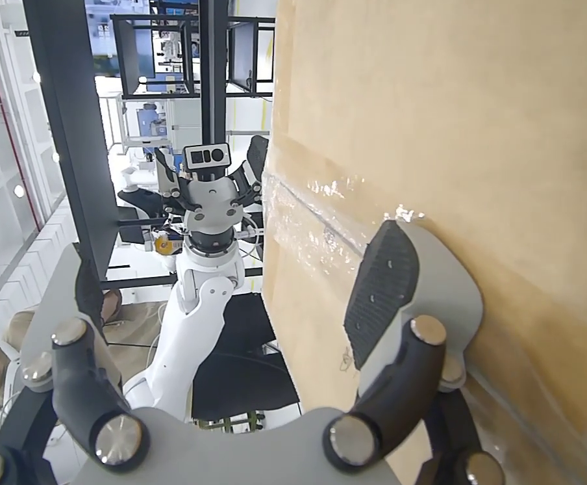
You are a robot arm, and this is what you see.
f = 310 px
How far into the scene is the spot at pixel x=72, y=110, counting from the camera?

56.3 centimetres

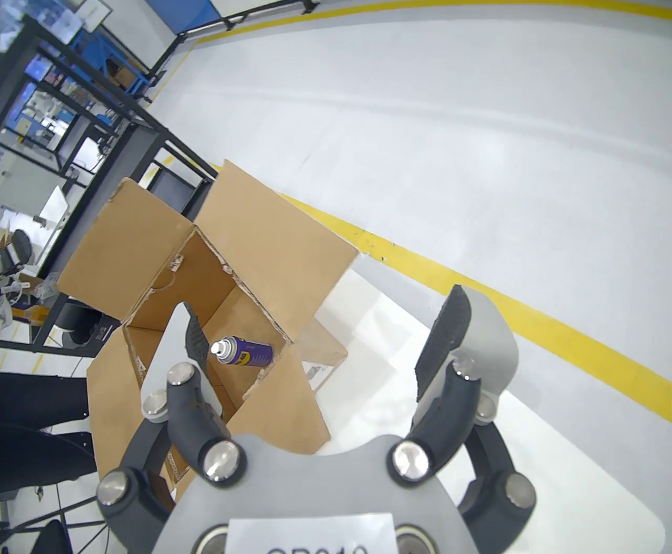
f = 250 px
How far into the scene is the spot at pixel x=220, y=283, counting from the camera?

51.8 centimetres

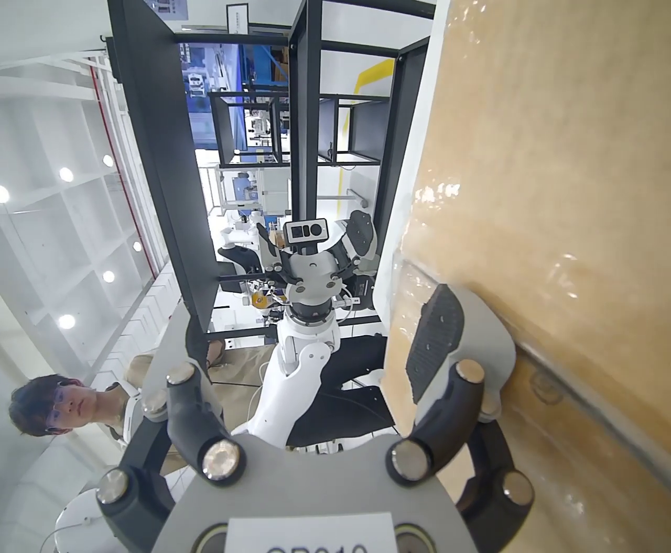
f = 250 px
How far into the scene is the spot at pixel x=532, y=152, counting from the camera?

7.2 centimetres

